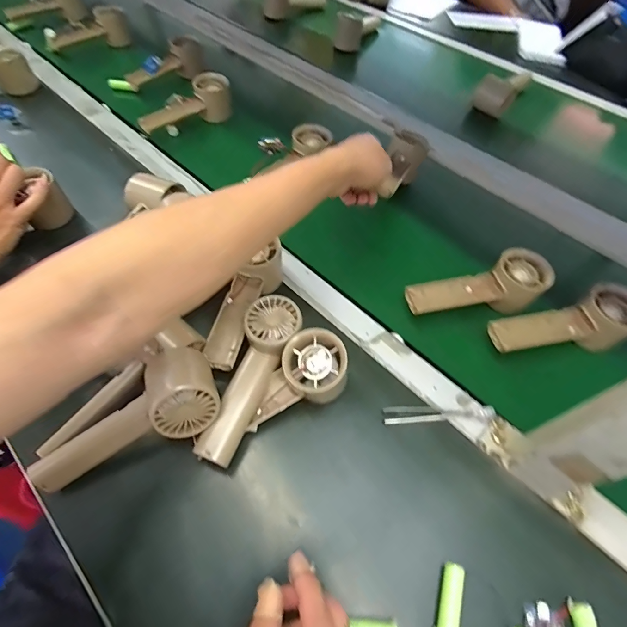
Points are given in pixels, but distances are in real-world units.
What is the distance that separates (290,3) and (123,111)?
1.512 ft

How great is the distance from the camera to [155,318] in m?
0.237

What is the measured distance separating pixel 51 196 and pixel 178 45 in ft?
1.319

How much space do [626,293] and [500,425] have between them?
20.1cm

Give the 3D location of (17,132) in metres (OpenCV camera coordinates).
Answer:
(-0.502, -0.307, 0.618)

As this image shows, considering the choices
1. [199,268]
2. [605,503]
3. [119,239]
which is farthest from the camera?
[605,503]

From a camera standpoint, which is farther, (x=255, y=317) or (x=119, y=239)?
(x=255, y=317)

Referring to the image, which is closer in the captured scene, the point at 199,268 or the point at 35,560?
the point at 199,268

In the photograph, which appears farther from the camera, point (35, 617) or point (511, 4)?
point (511, 4)

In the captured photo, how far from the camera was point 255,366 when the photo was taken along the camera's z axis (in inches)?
13.59

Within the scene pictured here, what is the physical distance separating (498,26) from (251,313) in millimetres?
1083

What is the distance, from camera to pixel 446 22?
94.5 centimetres

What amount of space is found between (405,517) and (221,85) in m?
0.658

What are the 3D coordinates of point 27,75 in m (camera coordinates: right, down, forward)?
(-0.505, -0.420, 0.644)

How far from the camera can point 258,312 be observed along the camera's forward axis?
1.157 feet

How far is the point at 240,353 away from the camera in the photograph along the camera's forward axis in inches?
14.02

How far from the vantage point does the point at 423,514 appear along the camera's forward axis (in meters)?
0.328

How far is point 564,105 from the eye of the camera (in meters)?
1.061

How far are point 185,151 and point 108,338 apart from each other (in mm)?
535

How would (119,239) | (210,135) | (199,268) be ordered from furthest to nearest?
(210,135)
(199,268)
(119,239)

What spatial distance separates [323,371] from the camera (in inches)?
12.78

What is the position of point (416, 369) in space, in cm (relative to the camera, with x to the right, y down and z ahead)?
(10.9, 5.9, 38.5)

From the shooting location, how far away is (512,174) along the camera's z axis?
0.630 meters
